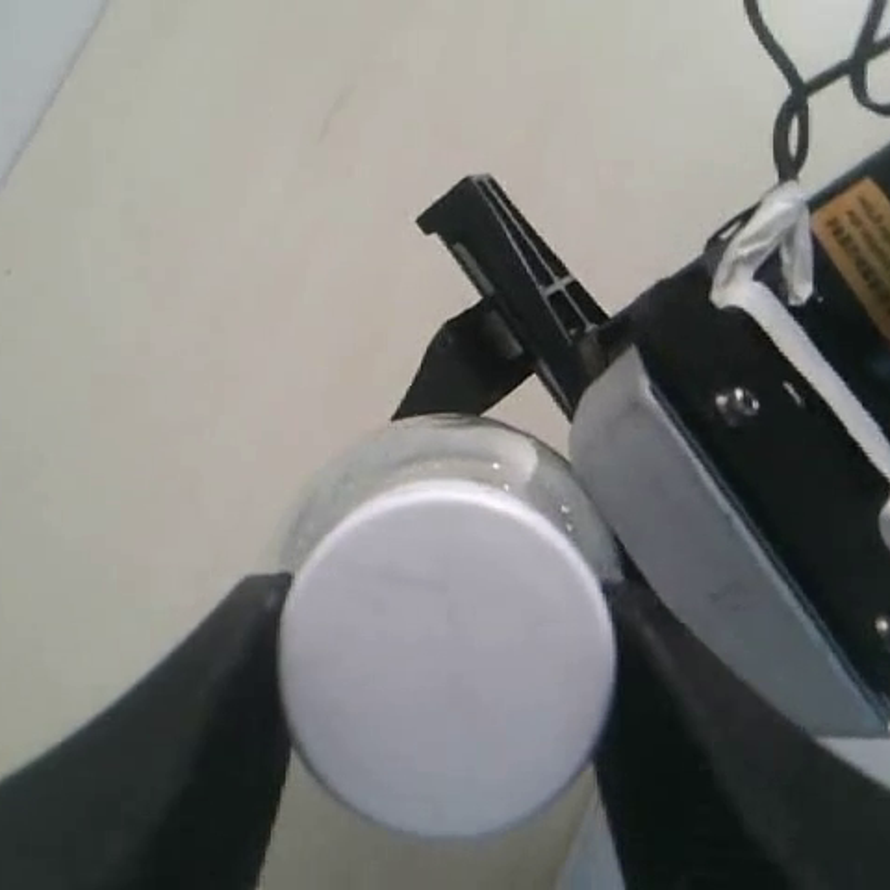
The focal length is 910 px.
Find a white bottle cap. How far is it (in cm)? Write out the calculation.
Location: (447, 655)
Edge pixels: (447, 481), (447, 835)
Span in pixels = 835 - 481 = 354 px
Physical span ≈ 3.4 cm
Distance = focal length × physical span / span in pixels = 910 × 3.4 / 354 = 8.7 cm
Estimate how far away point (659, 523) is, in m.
0.16
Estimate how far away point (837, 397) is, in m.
0.18
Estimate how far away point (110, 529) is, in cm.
36.4
